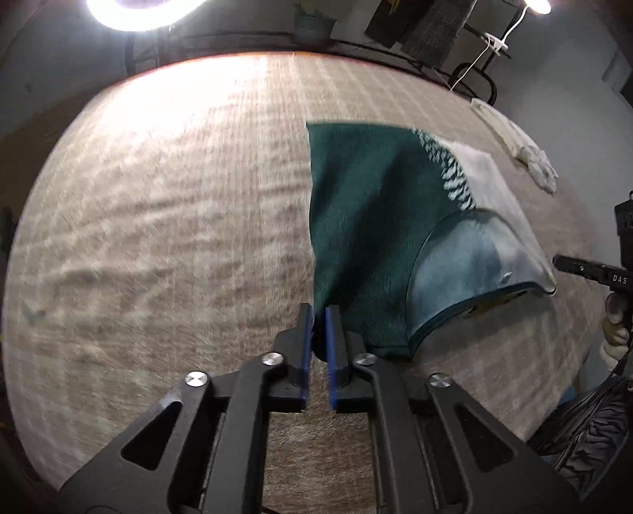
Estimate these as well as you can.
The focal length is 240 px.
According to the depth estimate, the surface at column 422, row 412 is 0.062 metres from the camera.
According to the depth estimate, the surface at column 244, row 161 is 0.213 metres from the camera.
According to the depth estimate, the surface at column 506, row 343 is 0.173 metres from the camera.
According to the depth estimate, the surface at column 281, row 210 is 0.195 metres from the camera.
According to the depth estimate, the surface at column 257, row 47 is 0.577 metres from the camera.
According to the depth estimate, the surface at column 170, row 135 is 0.218 metres from the camera.
